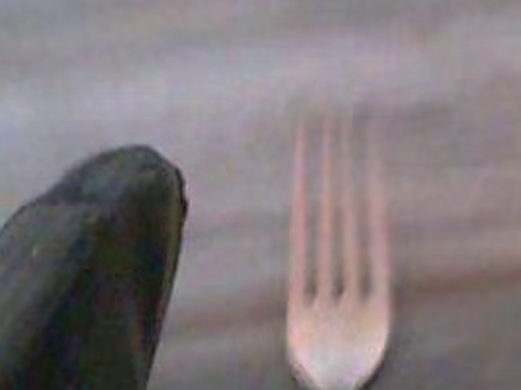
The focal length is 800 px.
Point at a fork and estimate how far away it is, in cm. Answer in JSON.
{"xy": [341, 297], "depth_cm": 18.8}
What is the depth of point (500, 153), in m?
0.235
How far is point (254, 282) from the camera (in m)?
0.197
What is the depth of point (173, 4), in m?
0.327
